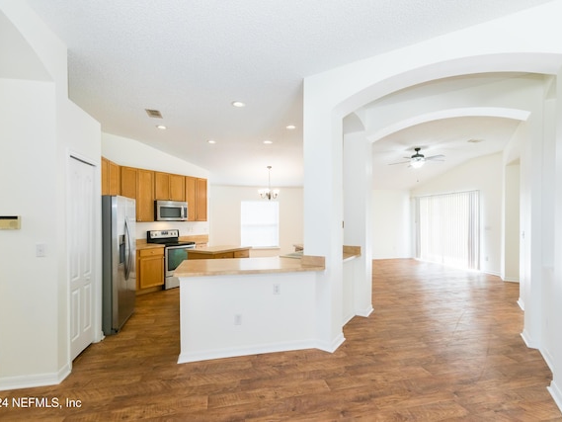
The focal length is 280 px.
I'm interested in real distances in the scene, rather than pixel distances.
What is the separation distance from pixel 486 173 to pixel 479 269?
8.06 feet

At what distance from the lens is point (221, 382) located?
2.35 metres

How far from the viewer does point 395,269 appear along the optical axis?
7.60 meters

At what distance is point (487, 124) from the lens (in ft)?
15.2

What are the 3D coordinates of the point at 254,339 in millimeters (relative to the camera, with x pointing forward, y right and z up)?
(2851, -269, -1312)

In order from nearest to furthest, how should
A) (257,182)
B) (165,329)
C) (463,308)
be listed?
(165,329) < (463,308) < (257,182)

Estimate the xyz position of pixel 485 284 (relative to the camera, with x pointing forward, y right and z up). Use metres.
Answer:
(5.75, 4.32, -1.54)

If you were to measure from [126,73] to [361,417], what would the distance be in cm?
366

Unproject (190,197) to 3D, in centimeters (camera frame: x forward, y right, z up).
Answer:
(647, -209, 32)

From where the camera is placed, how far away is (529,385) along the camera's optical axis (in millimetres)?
2225

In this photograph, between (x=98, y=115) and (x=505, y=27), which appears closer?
(x=505, y=27)

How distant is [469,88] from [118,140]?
5685 millimetres

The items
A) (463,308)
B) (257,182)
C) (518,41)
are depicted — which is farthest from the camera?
(257,182)

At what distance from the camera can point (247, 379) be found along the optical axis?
2.38 m

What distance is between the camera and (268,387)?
7.44 ft

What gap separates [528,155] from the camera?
316 centimetres

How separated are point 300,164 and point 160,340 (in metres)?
4.93

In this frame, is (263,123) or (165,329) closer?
(165,329)

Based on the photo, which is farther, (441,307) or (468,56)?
(441,307)

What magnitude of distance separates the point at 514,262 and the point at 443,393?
5322 mm

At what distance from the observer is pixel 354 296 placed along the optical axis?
399 centimetres

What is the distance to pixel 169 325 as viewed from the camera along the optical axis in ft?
12.0

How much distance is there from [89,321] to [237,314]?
65.8 inches
